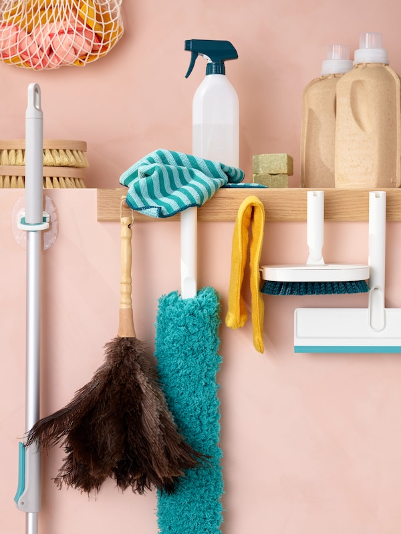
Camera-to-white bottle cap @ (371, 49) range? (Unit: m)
Close to 1.41 m.

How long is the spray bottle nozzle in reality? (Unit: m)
Best guess, 0.09 m.

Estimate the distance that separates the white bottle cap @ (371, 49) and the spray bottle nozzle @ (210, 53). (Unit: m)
Roughly 0.27 m.

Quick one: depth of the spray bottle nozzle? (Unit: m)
Depth: 1.48 m.

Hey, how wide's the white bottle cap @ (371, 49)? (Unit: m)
About 0.05 m.

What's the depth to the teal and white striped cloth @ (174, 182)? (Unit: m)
I'd estimate 1.33 m.

